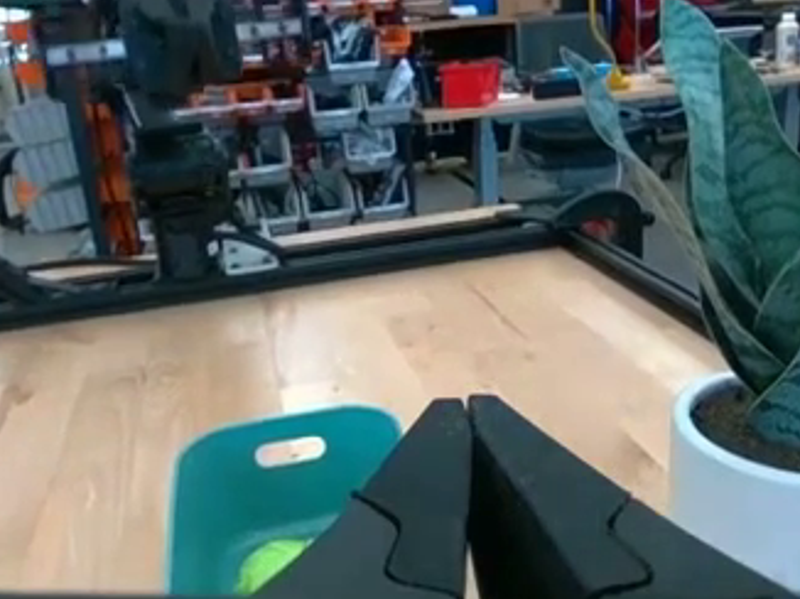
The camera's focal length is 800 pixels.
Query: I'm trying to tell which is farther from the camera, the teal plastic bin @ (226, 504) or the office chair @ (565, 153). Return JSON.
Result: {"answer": "office chair"}
